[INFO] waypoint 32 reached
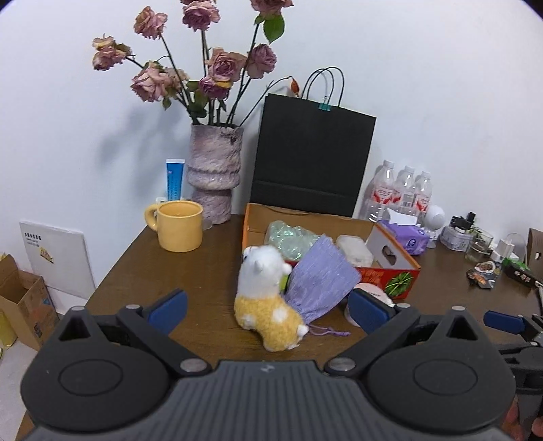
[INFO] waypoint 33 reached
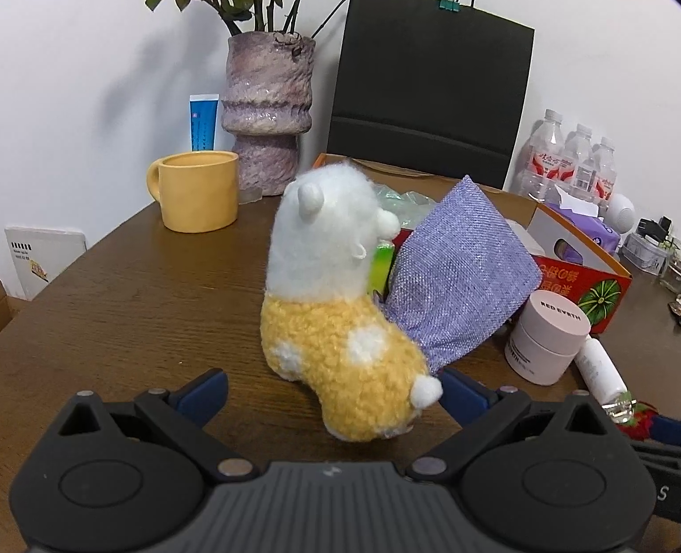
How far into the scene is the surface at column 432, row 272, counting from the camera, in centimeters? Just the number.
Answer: 20.2
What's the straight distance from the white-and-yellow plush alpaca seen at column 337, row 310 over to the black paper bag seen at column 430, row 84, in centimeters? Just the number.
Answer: 36.2
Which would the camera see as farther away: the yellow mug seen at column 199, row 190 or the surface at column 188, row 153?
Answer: surface at column 188, row 153
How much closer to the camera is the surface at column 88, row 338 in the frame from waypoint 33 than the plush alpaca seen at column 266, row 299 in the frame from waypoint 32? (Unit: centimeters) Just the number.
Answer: 12.3
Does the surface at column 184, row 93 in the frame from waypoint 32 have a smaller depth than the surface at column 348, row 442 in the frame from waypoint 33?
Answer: Nope.
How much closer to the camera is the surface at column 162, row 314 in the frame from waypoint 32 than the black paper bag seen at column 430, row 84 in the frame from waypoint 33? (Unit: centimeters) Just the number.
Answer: 26.2
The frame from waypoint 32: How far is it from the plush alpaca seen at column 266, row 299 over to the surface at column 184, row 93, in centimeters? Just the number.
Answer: 45.2
